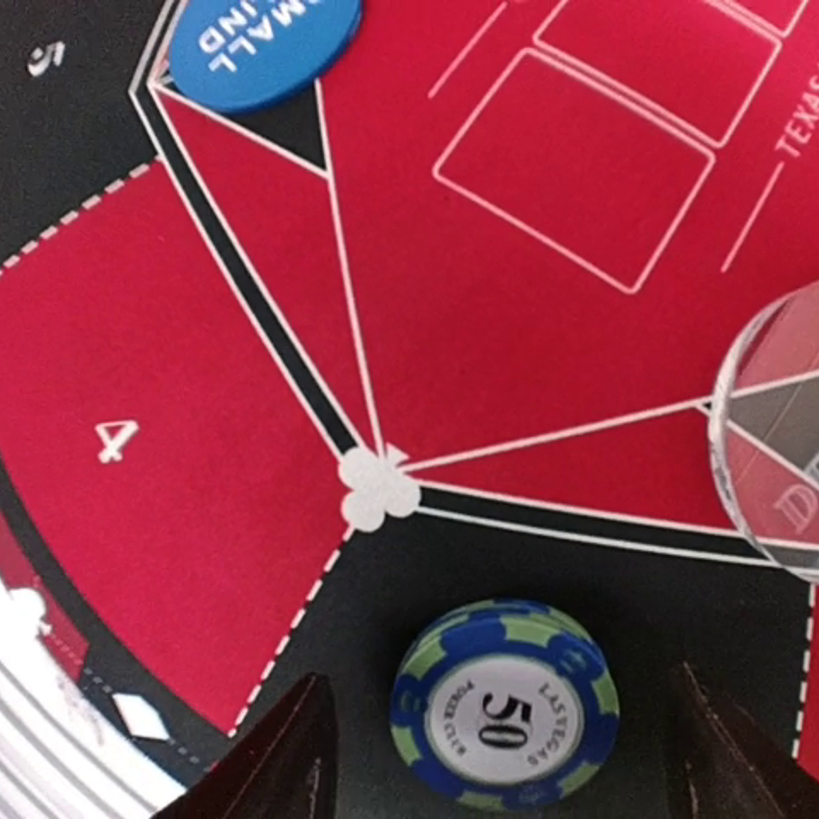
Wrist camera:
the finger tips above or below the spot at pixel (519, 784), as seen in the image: above
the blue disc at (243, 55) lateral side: left
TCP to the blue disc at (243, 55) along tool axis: 0.068 meters
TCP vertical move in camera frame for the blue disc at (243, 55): up
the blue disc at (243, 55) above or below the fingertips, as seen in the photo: above
